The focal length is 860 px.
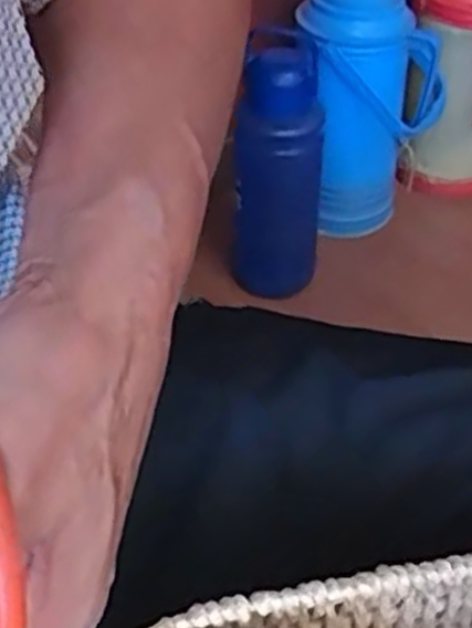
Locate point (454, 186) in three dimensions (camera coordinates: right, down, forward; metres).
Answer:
(0.327, -0.191, 1.278)

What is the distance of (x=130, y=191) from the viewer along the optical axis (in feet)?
0.834

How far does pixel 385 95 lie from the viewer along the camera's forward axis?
3.393ft

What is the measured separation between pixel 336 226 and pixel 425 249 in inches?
5.02

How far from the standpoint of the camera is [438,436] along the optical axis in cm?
33.9

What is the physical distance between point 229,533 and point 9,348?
149 millimetres

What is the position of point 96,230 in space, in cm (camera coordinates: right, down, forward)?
(-4.0, -2.4, 24.9)

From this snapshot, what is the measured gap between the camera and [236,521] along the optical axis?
339 mm

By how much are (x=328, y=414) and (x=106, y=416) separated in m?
0.148

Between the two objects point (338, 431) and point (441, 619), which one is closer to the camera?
point (441, 619)

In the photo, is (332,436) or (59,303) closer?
(59,303)

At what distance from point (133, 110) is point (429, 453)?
17.3cm

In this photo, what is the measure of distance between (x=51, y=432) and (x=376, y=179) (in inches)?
38.38

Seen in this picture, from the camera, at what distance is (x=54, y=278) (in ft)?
0.790

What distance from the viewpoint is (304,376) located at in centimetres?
36.8

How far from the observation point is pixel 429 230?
3.893 ft

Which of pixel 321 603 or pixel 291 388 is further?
pixel 291 388

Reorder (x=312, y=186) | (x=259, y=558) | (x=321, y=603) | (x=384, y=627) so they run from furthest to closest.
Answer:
(x=312, y=186), (x=259, y=558), (x=384, y=627), (x=321, y=603)

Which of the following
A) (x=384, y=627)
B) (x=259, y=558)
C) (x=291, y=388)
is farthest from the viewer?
(x=291, y=388)

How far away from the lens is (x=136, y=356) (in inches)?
9.34

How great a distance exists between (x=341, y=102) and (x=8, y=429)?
2.946 ft

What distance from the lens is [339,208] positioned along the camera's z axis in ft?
3.787

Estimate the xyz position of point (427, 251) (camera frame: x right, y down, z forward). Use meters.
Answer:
(0.263, -0.086, 1.175)
